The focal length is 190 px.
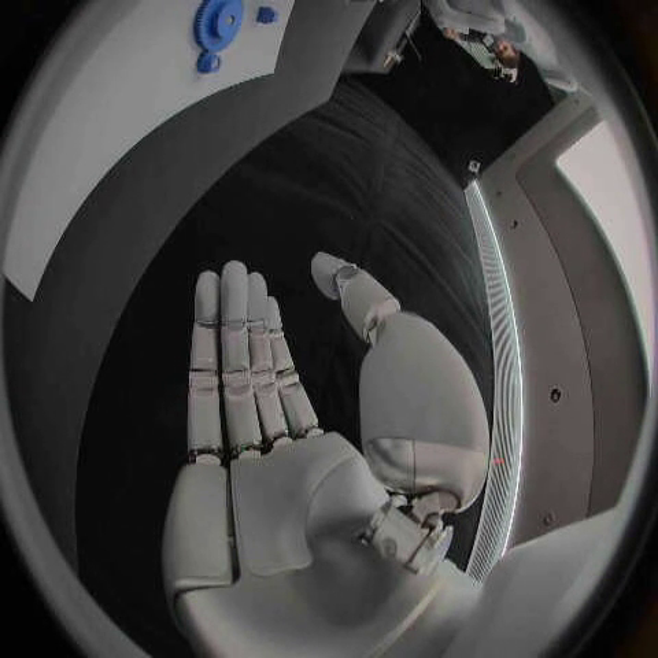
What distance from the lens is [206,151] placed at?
190mm

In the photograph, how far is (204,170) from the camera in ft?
0.69

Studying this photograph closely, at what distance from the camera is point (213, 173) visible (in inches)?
9.28

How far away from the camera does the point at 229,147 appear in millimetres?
234

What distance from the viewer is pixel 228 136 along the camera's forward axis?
213mm
